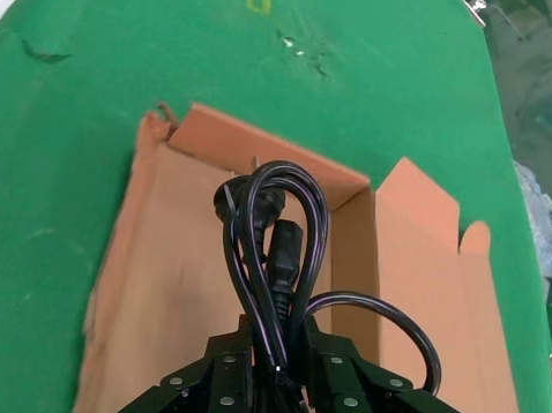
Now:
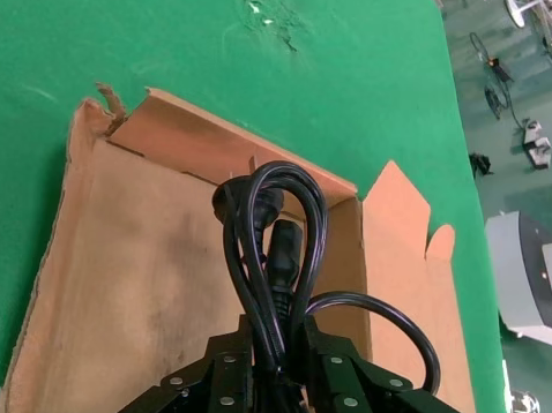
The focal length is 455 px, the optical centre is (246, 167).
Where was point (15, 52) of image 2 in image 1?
[104, 86]
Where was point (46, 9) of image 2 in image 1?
[125, 56]
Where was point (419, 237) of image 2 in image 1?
[450, 231]
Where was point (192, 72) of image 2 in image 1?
[234, 95]
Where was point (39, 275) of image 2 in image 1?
[117, 222]
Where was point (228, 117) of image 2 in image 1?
[263, 128]
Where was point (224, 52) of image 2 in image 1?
[261, 79]
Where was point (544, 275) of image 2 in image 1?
out of view
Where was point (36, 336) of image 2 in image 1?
[114, 262]
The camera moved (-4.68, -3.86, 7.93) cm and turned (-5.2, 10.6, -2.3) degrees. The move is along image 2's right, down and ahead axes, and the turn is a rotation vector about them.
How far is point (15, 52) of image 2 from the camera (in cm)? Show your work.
Same point in image 1: (104, 86)
Lens distortion: small
With the camera's turn undone = (104, 86) rotated by (5.2, -10.6, 2.3) degrees = (5, 26)
Shift in y = 26 - 52 = -26 px
Pixels from centre = 26 - 167 = -141 px
Depth = (focal length × move down - pixels from centre × move ahead) / shift = (455 × (-3.86) - (-141) × 7.93) / (-26) = (-1756.3 - (-1118.13)) / (-26) = -638.17 / (-26) = 24.5 cm
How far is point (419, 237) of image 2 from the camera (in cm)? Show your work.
Same point in image 1: (450, 231)
Lens distortion: small
With the camera's turn undone = (450, 231) rotated by (5.2, -10.6, 2.3) degrees = (353, 193)
Shift in x = 353 - 419 = -66 px
Pixels from centre = 353 - 246 = 107 px
Depth = (focal length × move right - pixels from centre × move ahead) / shift = (455 × (-4.68) - 107 × 7.93) / (-66) = (-2129.4 - 848.51) / (-66) = -2977.91 / (-66) = 45.1 cm
